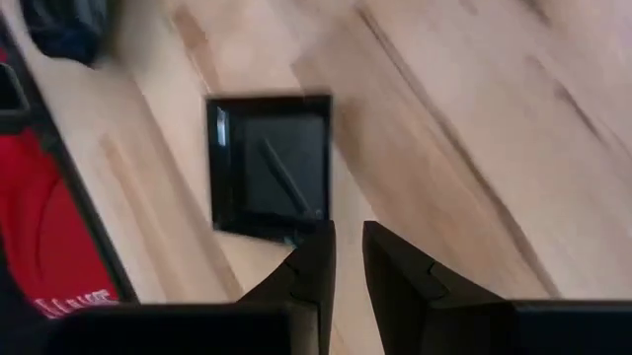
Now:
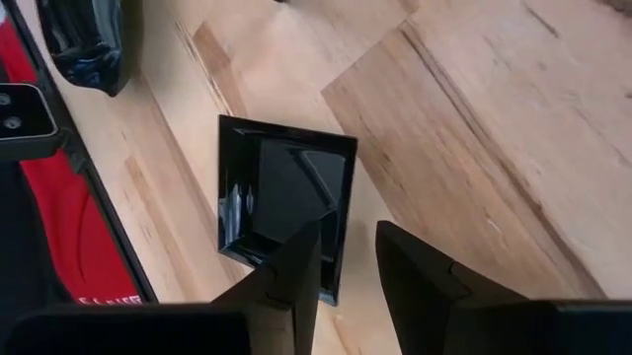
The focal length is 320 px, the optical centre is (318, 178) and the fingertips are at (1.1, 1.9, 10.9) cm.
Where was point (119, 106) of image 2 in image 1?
[94, 83]
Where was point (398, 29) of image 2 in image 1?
[355, 6]
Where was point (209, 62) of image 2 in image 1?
[187, 38]
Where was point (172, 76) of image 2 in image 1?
[147, 53]
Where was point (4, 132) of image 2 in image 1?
out of view
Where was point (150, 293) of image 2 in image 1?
[126, 282]
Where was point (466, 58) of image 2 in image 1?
[409, 32]
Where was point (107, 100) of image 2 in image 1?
[80, 74]
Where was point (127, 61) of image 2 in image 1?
[106, 33]
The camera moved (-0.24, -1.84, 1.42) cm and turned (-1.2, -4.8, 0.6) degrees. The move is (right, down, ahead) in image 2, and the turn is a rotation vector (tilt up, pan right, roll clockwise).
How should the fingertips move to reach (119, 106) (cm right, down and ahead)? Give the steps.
Match in image 1: (94, 83)
Lens distortion: small
Corrected for the turn = (94, 83) rotated by (1.2, 4.8, -0.6) degrees = (130, 83)
Shift in y = 83 - 106 = -23 px
Pixels from centre = 83 - 178 = -95 px
Depth = (focal length * move down - pixels from centre * move ahead) / shift = (320 * (-1.84) - (-95) * 1.42) / (-23) = (-588.8 - (-134.9)) / (-23) = -453.9 / (-23) = 19.7 cm
Right of the camera ~ -12.4 cm
Down from the camera ~ -4.5 cm
From the fingertips = (right, down, depth) - fingertips = (-12.4, -4.5, 19.7) - (1.1, 1.9, 10.9) = (-13.5, -6.4, 8.8) cm
Would the fingertips close on that exact spot? no
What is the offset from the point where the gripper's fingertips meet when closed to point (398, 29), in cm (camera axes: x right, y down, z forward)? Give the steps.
Match in image 1: (355, 6)
Lens distortion: small
Corrected for the turn = (355, 6) rotated by (1.2, 4.8, -0.6) degrees = (381, -6)
Shift in y = -6 - 29 = -35 px
Pixels from centre = -6 - 178 = -184 px
Depth = (focal length * move down - pixels from centre * move ahead) / shift = (320 * (-1.84) - (-184) * 1.42) / (-35) = (-588.8 - (-261.28)) / (-35) = -327.52 / (-35) = 9.4 cm
Right of the camera = (x - centre x) * depth / focal length = (398 - 318) * 9.4 / 320 = 2.4 cm
Down from the camera = (y - centre y) * depth / focal length = (29 - 178) * 9.4 / 320 = -4.4 cm
From the fingertips = (right, down, depth) - fingertips = (2.4, -4.4, 9.4) - (1.1, 1.9, 10.9) = (1.3, -6.3, -1.5) cm
Would the fingertips close on that exact spot? no
